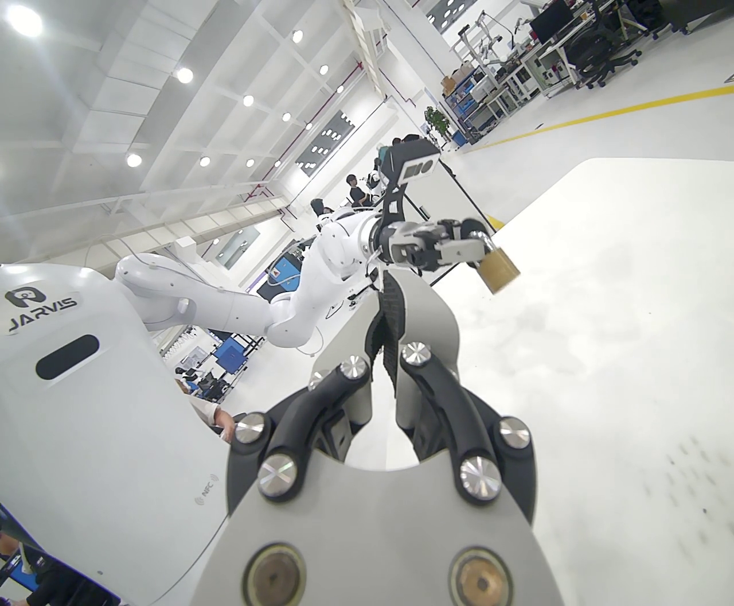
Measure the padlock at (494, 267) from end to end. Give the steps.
True size: about 3.5 cm
Edges: (485, 255), (507, 284)
Size in the image = sqrt((507 - 485)^2 + (284 - 255)^2) = 36 px
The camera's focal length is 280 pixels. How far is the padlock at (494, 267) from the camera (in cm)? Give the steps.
Distance from the camera = focal length * true size / size in the image = 280 * 3.5 / 36 = 27.2 cm
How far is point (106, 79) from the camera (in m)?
2.325
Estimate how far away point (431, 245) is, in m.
0.302
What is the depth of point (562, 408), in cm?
26.2
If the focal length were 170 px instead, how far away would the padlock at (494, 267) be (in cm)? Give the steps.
Distance from the camera = focal length * true size / size in the image = 170 * 3.5 / 36 = 16.5 cm
